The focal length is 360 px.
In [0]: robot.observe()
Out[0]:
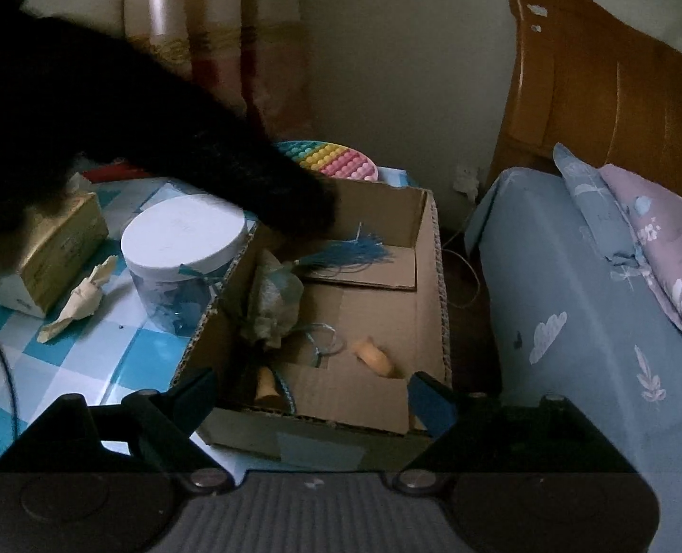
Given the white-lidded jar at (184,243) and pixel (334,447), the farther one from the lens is the white-lidded jar at (184,243).
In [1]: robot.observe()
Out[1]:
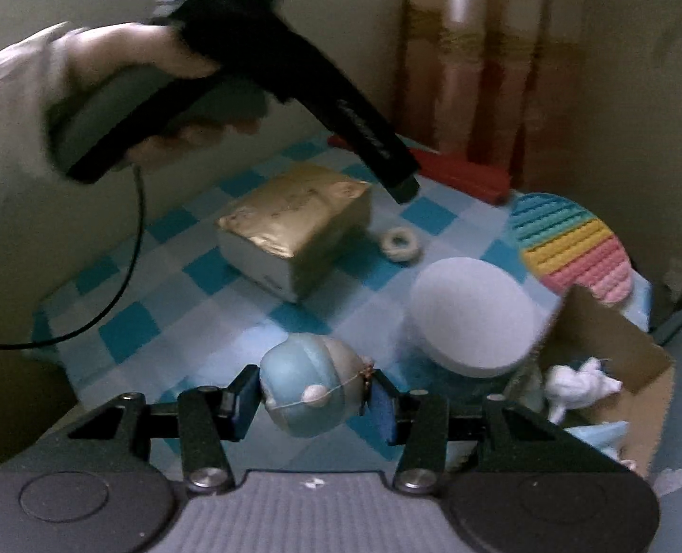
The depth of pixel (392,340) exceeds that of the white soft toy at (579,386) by 3.3 inches.
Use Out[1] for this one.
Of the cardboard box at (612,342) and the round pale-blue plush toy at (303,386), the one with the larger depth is the cardboard box.
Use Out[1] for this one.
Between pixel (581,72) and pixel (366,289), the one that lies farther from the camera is pixel (581,72).
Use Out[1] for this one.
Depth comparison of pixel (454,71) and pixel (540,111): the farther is pixel (540,111).
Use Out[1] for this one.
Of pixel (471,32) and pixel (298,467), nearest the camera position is pixel (298,467).
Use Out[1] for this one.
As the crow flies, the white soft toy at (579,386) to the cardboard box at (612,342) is 3.0 inches.
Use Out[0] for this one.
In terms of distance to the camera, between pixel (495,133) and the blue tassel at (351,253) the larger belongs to pixel (495,133).
